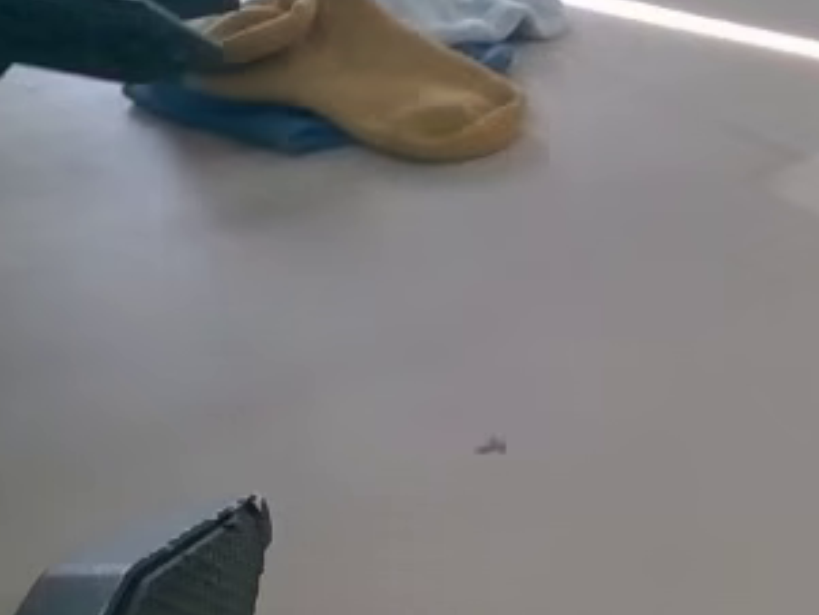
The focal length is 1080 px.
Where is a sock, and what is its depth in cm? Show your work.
Position in the image: (360, 61)
Opposite edges: (223, 18), (523, 125)
Apparent size = sqrt((523 - 223)^2 + (125 - 18)^2) = 319 px
Real size ≈ 15.1 cm
Distance = focal length * real size / apparent size = 1080 * 15.1 / 319 = 51.1 cm
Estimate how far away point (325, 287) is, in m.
0.376
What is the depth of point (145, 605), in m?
0.074
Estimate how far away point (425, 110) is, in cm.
47.4
